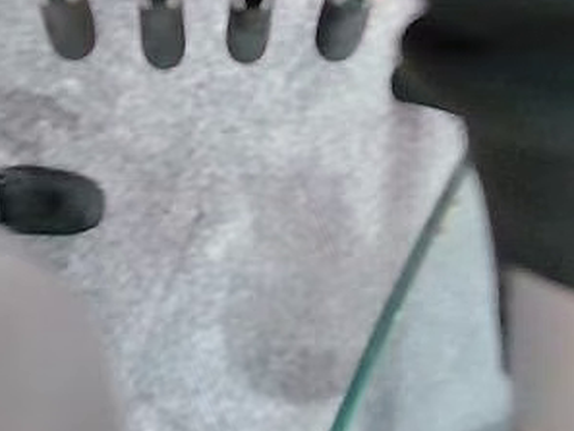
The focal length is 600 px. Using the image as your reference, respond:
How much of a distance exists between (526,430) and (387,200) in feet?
2.366

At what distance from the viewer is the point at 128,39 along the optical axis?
643 millimetres

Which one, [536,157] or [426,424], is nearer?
[536,157]

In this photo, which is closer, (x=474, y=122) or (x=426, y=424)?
(x=474, y=122)

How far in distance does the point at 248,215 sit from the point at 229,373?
18.8 cm

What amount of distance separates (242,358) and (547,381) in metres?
0.679

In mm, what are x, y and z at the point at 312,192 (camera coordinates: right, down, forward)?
(30, -28, 742)

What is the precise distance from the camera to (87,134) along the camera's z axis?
24.92 inches

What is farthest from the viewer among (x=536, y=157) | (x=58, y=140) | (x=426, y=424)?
(x=58, y=140)

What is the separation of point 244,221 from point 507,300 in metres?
0.648

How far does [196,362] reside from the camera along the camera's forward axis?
69.9 centimetres

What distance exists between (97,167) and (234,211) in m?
0.167

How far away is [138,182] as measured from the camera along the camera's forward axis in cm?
65.7

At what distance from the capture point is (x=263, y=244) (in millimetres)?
722

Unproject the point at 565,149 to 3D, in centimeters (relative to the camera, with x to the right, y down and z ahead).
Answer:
(2.2, -0.5, 5.1)

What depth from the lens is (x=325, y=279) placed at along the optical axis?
29.81 inches

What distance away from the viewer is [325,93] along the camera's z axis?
0.740m

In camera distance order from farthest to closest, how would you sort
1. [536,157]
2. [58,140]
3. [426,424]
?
[58,140]
[426,424]
[536,157]

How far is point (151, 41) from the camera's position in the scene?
0.169 metres

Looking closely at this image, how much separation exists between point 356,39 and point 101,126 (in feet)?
1.731

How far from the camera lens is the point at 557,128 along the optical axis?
5.1 centimetres

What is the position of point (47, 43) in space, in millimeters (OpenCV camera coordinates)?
(-253, -182, 611)

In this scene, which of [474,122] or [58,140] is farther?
[58,140]
